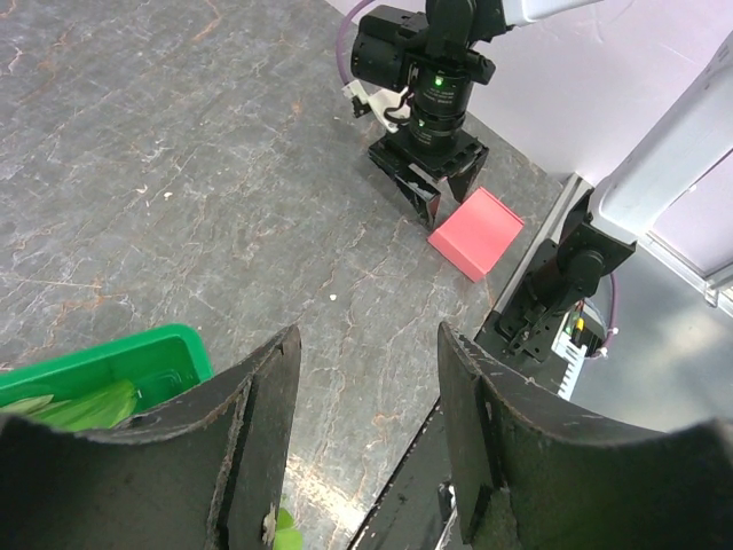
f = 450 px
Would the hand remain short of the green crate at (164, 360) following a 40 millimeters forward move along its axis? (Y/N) Y
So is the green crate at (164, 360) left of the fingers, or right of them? Left!
